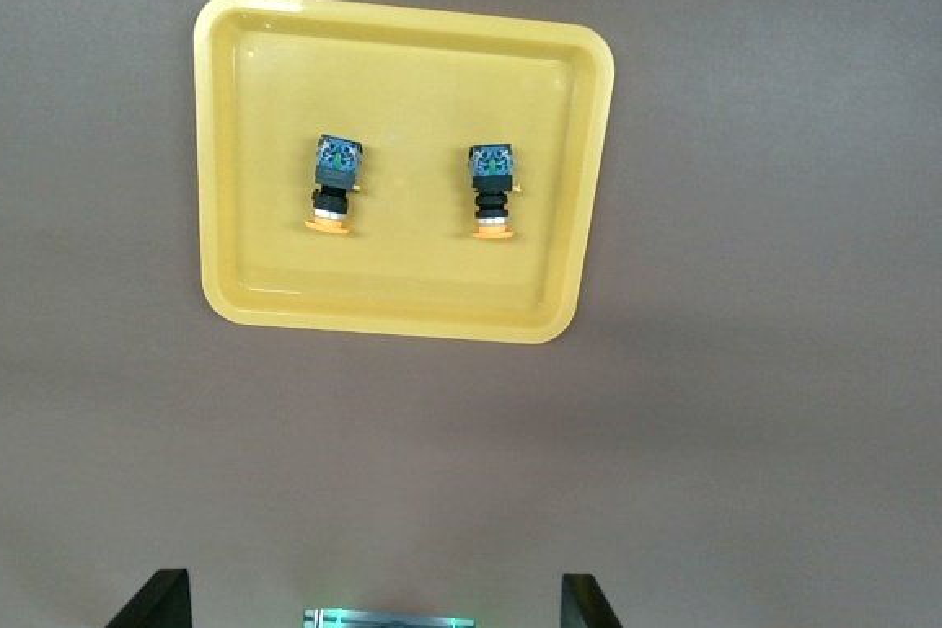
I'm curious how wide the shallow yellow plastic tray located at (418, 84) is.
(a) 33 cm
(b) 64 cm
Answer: (a) 33 cm
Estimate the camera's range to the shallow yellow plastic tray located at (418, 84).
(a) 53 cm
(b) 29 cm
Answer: (a) 53 cm
